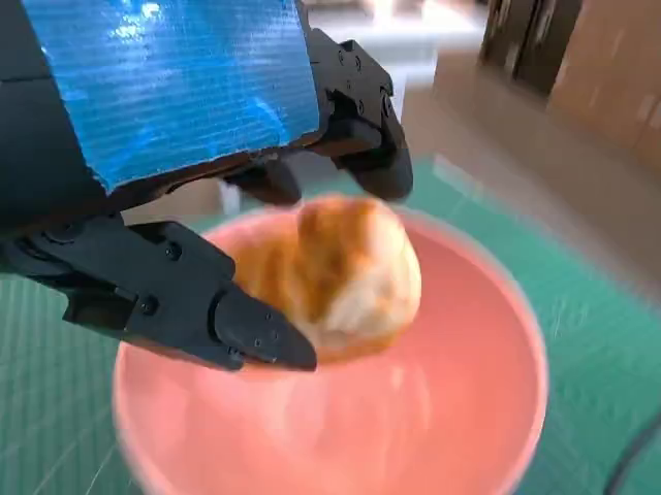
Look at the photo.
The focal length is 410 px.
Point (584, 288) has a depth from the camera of 347 mm.
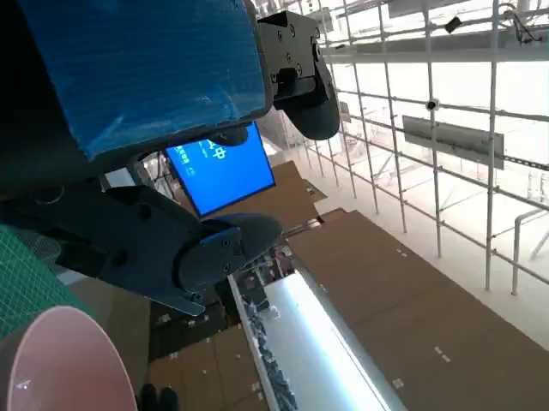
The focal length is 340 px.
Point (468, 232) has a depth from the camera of 3306 mm.
